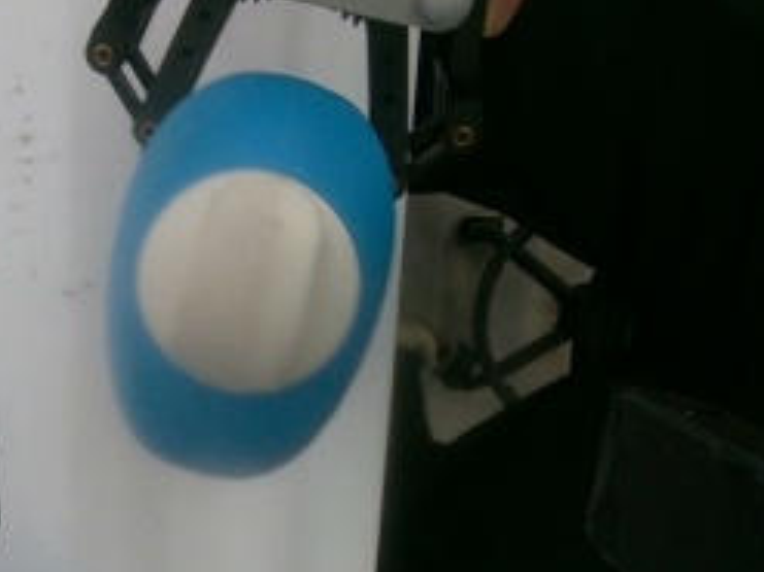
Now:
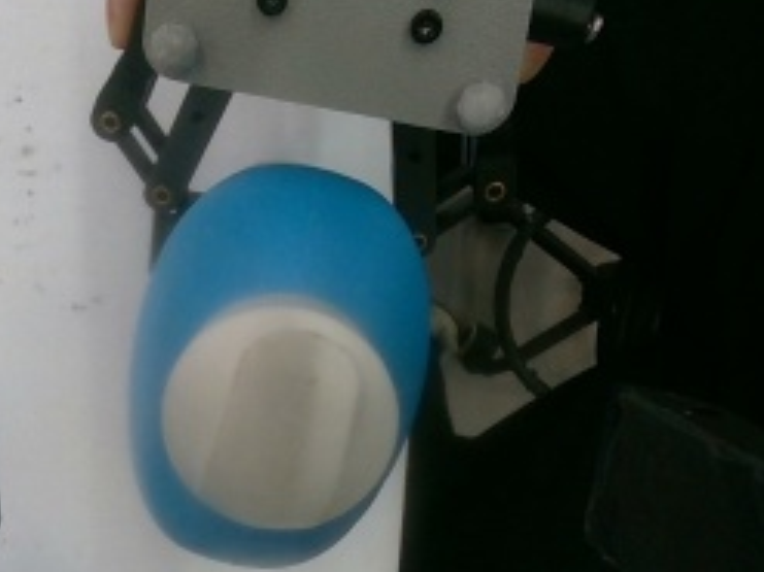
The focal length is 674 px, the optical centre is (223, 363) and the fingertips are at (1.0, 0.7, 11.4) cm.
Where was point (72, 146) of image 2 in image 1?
[69, 136]
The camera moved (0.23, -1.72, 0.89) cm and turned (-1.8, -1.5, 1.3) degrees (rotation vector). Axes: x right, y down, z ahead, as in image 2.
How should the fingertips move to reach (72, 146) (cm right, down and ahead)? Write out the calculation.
Match in image 1: (69, 136)
Lens distortion: small
Corrected for the turn = (69, 136) rotated by (1.8, 1.5, -1.3) degrees = (81, 117)
Parallax in y = 117 - 146 = -29 px
Pixels from centre = 117 - 363 = -246 px
Depth = (focal length · move down - pixels from centre · move ahead) / parallax = (674 · (-1.72) - (-246) · 0.89) / (-29) = (-1159.28 - (-218.94)) / (-29) = -940.34 / (-29) = 32.4 cm
Right of the camera = (x - centre x) · depth / focal length = (72 - 223) · 32.4 / 674 = -7.3 cm
Down from the camera = (y - centre y) · depth / focal length = (146 - 363) · 32.4 / 674 = -10.4 cm
Offset = (right, down, depth) - fingertips = (-7.3, -10.4, 32.4) - (1.0, 0.7, 11.4) = (-8.3, -11.1, 21.0) cm
Would the fingertips close on that exact spot? no
